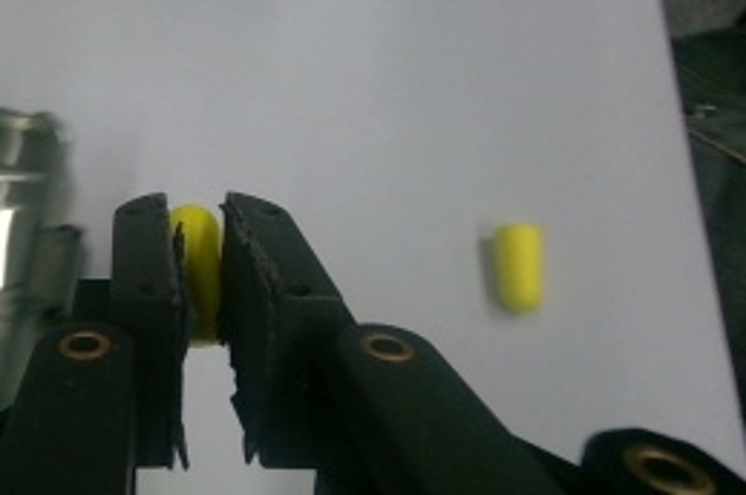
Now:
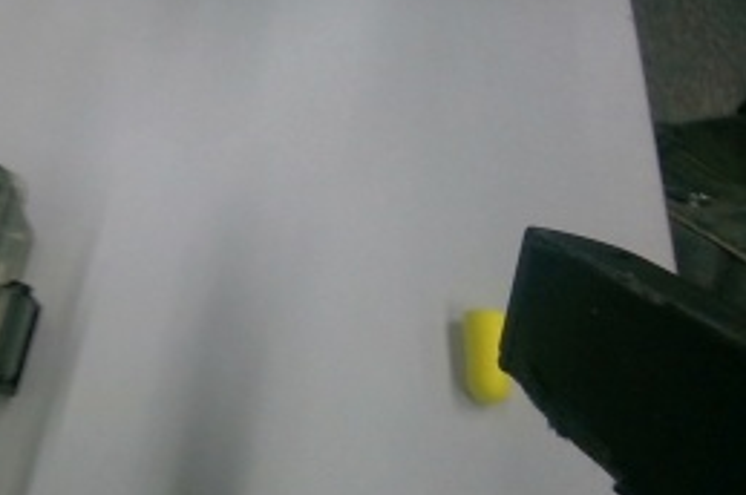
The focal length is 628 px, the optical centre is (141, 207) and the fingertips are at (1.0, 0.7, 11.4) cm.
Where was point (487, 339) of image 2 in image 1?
[520, 252]
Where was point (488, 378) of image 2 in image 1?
[523, 289]
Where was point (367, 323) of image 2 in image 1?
[403, 245]
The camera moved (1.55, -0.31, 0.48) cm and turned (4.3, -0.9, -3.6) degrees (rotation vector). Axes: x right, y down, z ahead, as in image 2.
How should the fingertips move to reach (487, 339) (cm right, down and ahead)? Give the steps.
Match in image 1: (520, 252)
Lens distortion: small
With the camera's turn undone = (520, 252) rotated by (-4.3, 0.9, 3.6) degrees = (532, 325)
Parallax in x = 532 - 487 = 45 px
Pixels from centre = 532 - 141 = 391 px
Depth = (focal length * move right - pixels from centre * move ahead) / parallax = (628 * 1.55 - 391 * 0.48) / 45 = (973.4 - 187.68) / 45 = 785.72 / 45 = 17.5 cm
Right of the camera = (x - centre x) * depth / focal length = (487 - 141) * 17.5 / 628 = 9.6 cm
Down from the camera = (y - centre y) * depth / focal length = (339 - 207) * 17.5 / 628 = 3.7 cm
Offset = (right, down, depth) - fingertips = (9.6, 3.7, 17.5) - (1.0, 0.7, 11.4) = (8.6, 3.0, 6.1) cm
Would closing now pinch that exact spot? no
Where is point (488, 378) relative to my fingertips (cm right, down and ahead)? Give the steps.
Match in image 1: (523, 289)
Lens distortion: small
With the camera's turn undone = (523, 289) rotated by (-4.3, 0.9, 3.6) degrees = (535, 363)
Parallax in x = 535 - 488 = 47 px
Pixels from centre = 535 - 141 = 394 px
Depth = (focal length * move right - pixels from centre * move ahead) / parallax = (628 * 1.55 - 394 * 0.48) / 47 = (973.4 - 189.12) / 47 = 784.28 / 47 = 16.7 cm
Right of the camera = (x - centre x) * depth / focal length = (488 - 141) * 16.7 / 628 = 9.2 cm
Down from the camera = (y - centre y) * depth / focal length = (378 - 207) * 16.7 / 628 = 4.5 cm
Offset = (right, down, depth) - fingertips = (9.2, 4.5, 16.7) - (1.0, 0.7, 11.4) = (8.2, 3.8, 5.3) cm
Would closing now pinch that exact spot? no
